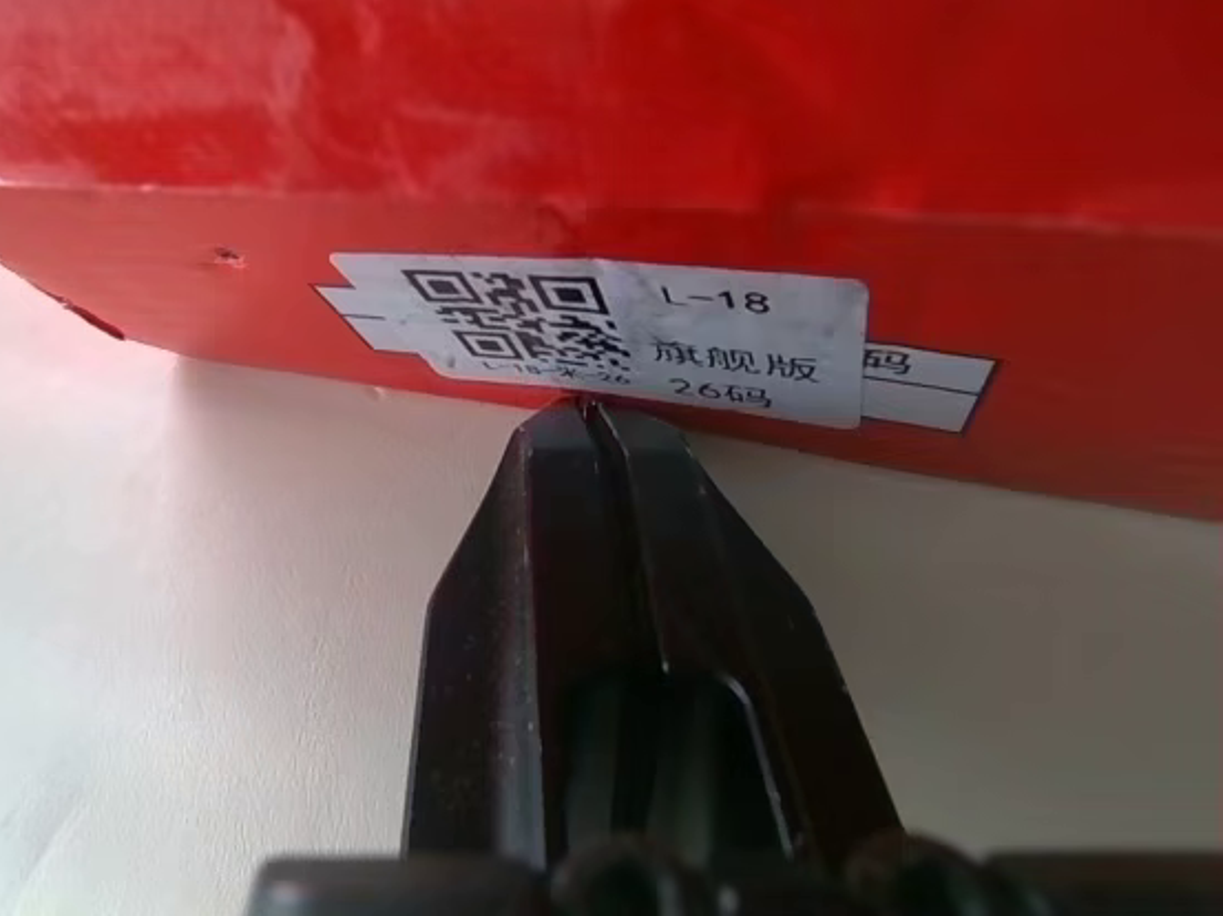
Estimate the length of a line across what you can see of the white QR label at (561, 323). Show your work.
Actual size ≈ 5.0 cm
Edges: (325, 298), (861, 355)
Size in pixels = √((861 - 325)² + (355 - 298)²) = 539 px
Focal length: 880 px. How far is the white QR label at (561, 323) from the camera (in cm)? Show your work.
Depth = focal length · actual size / size in pixels = 880 · 5.0 / 539 = 8.2 cm
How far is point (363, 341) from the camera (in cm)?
9.5
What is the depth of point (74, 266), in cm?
9.5
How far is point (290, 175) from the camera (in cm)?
6.7
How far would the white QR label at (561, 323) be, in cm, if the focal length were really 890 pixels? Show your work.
Depth = focal length · actual size / size in pixels = 890 · 5.0 / 539 = 8.3 cm
